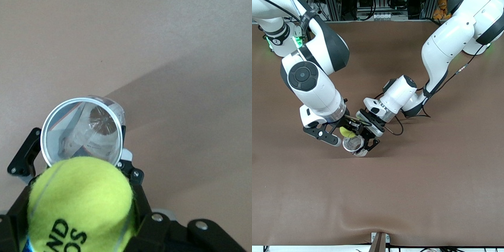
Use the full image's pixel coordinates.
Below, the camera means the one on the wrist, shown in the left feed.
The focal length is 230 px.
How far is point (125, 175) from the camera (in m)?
0.239
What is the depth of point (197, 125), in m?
0.389
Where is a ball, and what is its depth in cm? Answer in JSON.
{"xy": [79, 205], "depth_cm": 11.2}
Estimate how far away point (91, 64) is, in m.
0.395
